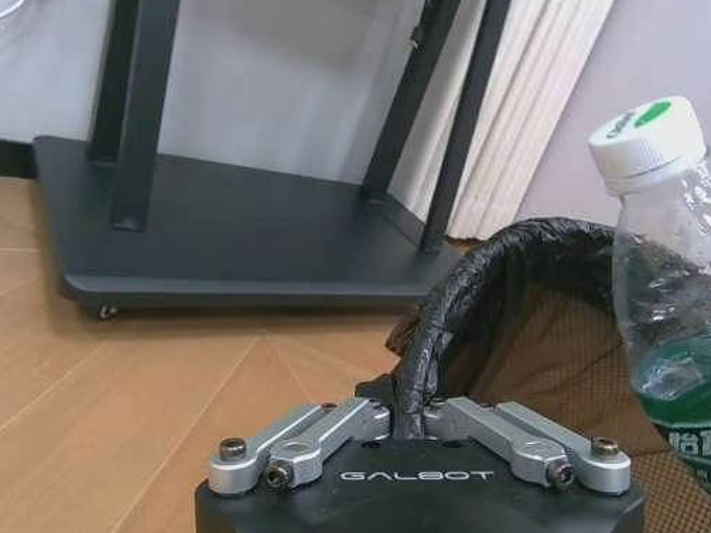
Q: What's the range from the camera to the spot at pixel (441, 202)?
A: ~37.7 inches
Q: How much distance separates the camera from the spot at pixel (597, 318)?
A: ~9.8 inches
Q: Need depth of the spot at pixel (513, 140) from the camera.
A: ~48.8 inches
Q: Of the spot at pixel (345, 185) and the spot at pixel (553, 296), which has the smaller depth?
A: the spot at pixel (553, 296)
